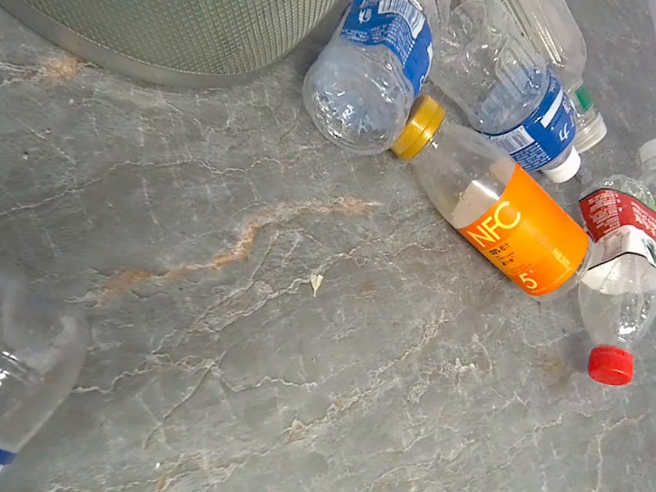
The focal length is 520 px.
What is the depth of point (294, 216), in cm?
30.4
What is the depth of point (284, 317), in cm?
28.6
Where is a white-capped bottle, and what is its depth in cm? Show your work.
Pixel: (366, 75)
Opposite edges: (342, 19), (430, 68)
Span in the image = sqrt((430 - 342)^2 + (68 - 19)^2) = 101 px
Actual span: about 5.7 cm
Depth = focal length * actual span / span in the image = 520 * 5.7 / 101 = 29.3 cm
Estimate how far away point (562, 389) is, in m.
0.413
